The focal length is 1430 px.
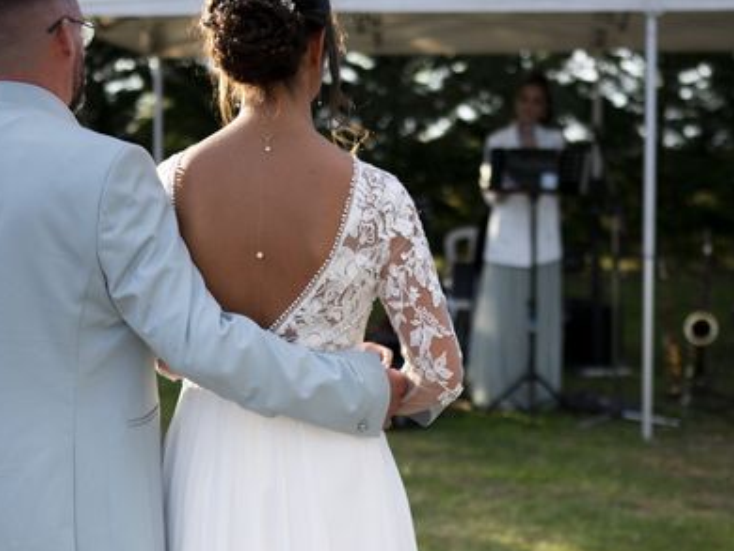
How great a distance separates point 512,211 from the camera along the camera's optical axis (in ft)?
26.1

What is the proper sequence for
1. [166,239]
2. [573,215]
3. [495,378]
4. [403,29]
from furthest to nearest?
[573,215], [403,29], [495,378], [166,239]

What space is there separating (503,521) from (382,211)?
11.3ft

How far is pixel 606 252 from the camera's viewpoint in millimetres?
15608

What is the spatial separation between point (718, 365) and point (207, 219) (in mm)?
8001

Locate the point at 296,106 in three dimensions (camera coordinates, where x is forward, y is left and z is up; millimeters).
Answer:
(2322, 115, 276)

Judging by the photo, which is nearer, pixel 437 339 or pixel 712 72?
pixel 437 339

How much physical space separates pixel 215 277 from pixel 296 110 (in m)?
0.30

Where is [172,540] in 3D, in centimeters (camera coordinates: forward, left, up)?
(238, 32, -44)

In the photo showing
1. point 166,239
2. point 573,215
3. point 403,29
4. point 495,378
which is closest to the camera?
point 166,239

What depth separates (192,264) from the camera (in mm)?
2204

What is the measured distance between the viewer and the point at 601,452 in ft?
22.4

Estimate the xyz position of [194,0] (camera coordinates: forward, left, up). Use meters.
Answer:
(6.66, 0.80, 1.28)

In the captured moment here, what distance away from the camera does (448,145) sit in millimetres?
14930

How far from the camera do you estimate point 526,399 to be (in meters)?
8.07

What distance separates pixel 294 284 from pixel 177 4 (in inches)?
182

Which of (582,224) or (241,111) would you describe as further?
(582,224)

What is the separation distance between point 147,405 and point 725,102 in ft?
43.8

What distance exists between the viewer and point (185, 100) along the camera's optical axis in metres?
15.1

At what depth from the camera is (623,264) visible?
1668 cm

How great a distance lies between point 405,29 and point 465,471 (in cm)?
422

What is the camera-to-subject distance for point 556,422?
7.64 meters

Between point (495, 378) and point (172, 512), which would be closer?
point (172, 512)
